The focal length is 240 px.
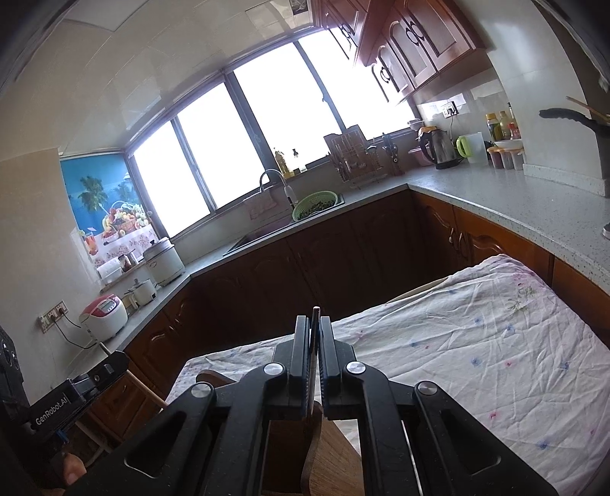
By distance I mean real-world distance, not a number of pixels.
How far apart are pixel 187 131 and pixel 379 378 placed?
240.8cm

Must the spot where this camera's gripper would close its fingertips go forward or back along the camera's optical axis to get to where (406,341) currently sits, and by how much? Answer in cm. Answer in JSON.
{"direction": "forward", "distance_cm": 19.0}

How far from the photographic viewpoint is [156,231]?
2.028 meters

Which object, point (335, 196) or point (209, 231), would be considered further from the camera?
point (209, 231)

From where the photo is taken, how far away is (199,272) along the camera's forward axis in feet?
4.571

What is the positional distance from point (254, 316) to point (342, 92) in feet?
6.068

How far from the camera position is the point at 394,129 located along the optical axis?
158.7 cm

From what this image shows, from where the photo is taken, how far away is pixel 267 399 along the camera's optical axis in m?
0.065

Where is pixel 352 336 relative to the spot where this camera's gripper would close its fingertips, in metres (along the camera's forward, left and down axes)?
(0.249, -0.069, 0.089)

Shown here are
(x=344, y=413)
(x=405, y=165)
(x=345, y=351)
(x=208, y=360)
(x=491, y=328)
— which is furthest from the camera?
(x=405, y=165)

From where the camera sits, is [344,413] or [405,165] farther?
[405,165]

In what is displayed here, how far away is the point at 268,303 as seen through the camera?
1.439 m

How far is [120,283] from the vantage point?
1.315 m

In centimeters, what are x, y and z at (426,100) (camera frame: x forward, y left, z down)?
(127.7, -86.2, -119.6)

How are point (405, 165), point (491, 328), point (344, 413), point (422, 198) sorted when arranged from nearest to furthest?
point (344, 413), point (491, 328), point (422, 198), point (405, 165)

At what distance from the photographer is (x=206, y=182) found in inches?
76.06

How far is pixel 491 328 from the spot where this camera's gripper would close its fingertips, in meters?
0.288

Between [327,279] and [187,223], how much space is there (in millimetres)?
1590

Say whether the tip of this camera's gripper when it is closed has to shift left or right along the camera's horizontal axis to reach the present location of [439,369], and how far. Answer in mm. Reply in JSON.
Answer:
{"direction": "right", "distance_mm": 165}

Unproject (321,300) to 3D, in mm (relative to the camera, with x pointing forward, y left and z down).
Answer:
(1405, -71, 234)

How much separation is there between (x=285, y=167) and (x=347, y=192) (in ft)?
1.653

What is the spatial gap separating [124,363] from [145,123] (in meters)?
2.567

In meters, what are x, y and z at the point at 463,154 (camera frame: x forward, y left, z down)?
(0.830, -0.709, -0.495)

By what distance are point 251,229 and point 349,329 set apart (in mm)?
1577

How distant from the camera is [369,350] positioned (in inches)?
13.38

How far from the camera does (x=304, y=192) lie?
1661mm

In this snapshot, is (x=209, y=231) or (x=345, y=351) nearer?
(x=345, y=351)
